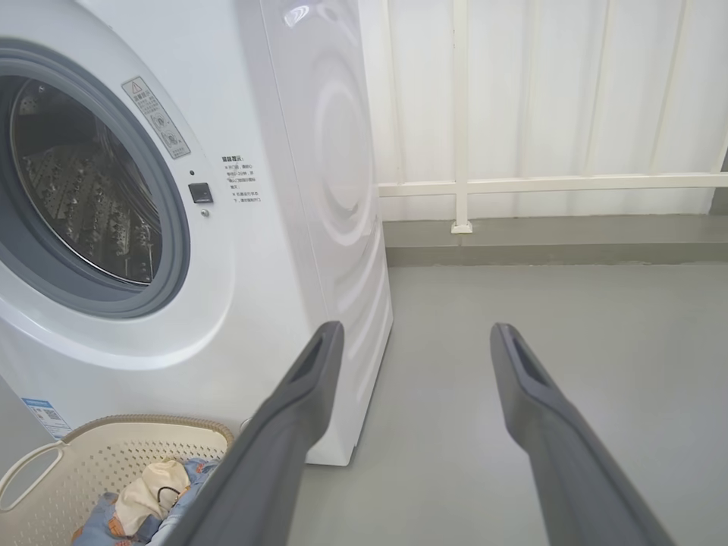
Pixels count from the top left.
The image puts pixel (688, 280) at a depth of 94 cm.
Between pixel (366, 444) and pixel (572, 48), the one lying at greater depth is pixel (572, 48).
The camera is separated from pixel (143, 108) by 41 cm.
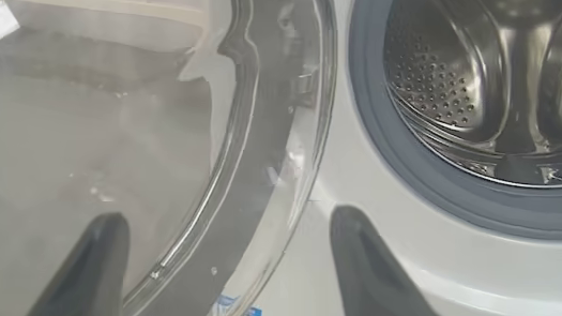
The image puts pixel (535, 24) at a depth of 73 cm.
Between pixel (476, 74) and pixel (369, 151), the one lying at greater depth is pixel (476, 74).
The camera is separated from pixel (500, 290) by 51 cm.
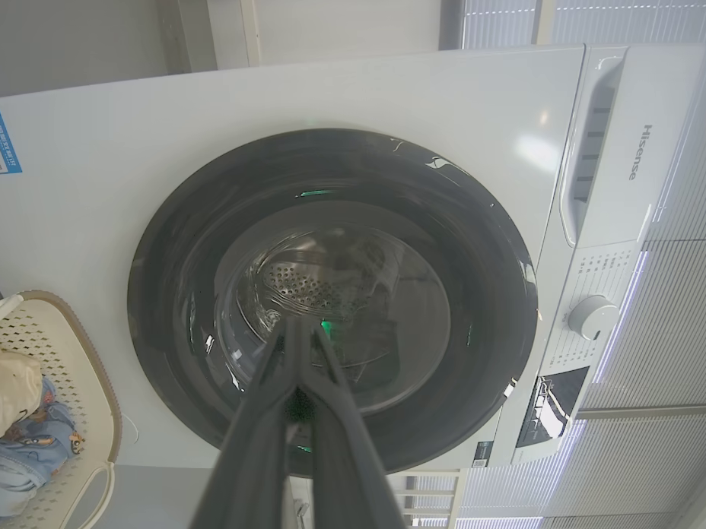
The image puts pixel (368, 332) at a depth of 53 cm.
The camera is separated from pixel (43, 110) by 35 cm.
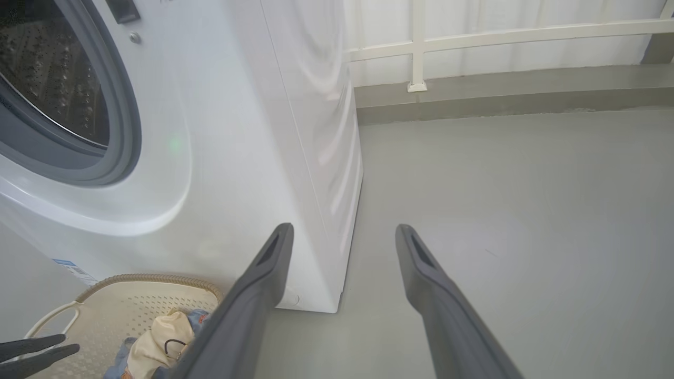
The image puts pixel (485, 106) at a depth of 89 cm.
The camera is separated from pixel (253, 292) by 7 cm.
